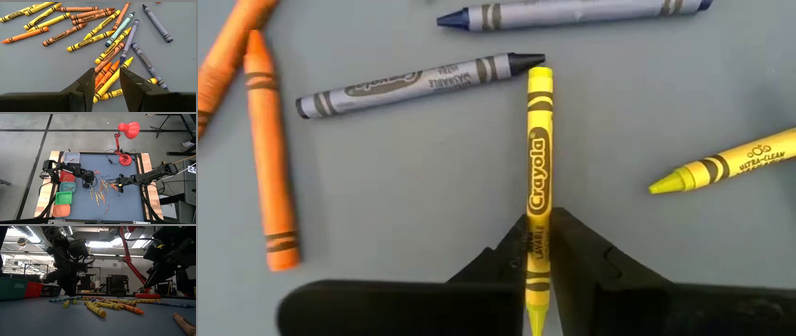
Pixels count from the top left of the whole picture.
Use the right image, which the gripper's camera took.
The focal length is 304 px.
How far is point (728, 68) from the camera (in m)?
0.094
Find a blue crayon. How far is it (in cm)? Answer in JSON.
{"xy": [572, 14], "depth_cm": 9.8}
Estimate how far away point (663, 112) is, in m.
0.096
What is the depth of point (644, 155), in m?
0.097
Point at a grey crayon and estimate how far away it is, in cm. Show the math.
Location: (417, 83)
Edge pixels: (296, 110), (545, 57)
Span in the image = √((545 − 296)² + (110 − 57)²) = 255 px
Physical span ≈ 8.8 cm
Depth = focal length × physical span ÷ span in the image = 304 × 8.8 ÷ 255 = 10.5 cm
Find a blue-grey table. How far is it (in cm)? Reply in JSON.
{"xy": [404, 205], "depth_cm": 10.6}
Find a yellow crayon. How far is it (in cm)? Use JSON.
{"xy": [538, 186], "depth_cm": 9.3}
